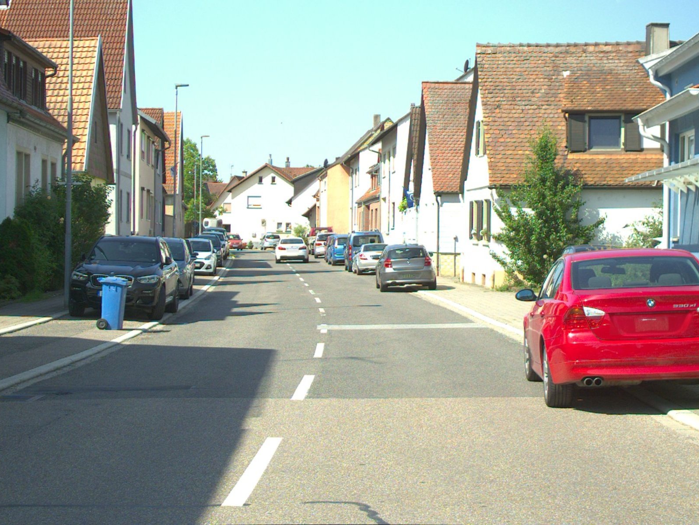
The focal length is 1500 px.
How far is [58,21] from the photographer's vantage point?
207 feet

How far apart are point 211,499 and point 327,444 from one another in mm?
2617

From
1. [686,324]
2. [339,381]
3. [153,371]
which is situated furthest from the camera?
[153,371]

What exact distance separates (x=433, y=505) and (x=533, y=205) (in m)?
36.2

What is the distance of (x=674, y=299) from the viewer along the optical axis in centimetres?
1318

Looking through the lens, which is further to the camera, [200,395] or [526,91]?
[526,91]

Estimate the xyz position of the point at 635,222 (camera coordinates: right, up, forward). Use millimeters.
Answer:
(8501, 1198, 44622)

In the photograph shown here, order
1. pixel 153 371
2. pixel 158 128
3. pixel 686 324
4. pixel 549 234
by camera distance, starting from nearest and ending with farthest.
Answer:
pixel 686 324
pixel 153 371
pixel 549 234
pixel 158 128

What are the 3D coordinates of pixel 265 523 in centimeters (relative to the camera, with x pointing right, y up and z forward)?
(-46, -143, 825)

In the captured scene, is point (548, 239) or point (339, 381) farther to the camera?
point (548, 239)

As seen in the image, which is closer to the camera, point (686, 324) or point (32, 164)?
point (686, 324)

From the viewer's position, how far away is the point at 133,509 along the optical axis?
28.6 feet

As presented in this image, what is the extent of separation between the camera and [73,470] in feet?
33.3

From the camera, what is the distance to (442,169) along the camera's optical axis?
6287cm

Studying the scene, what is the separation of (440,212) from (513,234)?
61.8ft

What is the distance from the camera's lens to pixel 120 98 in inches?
2132

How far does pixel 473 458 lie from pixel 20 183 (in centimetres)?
2768

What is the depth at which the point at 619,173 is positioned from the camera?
45.1m

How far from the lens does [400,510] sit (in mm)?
8812

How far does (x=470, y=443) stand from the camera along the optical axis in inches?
467

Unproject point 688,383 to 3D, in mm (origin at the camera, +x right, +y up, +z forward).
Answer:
(2911, -1030, 12900)

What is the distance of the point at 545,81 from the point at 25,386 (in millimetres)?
33343

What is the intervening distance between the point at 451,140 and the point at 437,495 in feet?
170
